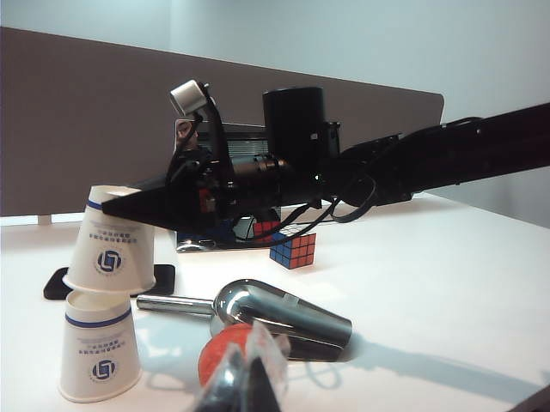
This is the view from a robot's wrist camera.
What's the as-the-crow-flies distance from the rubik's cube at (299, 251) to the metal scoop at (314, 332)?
0.232 metres

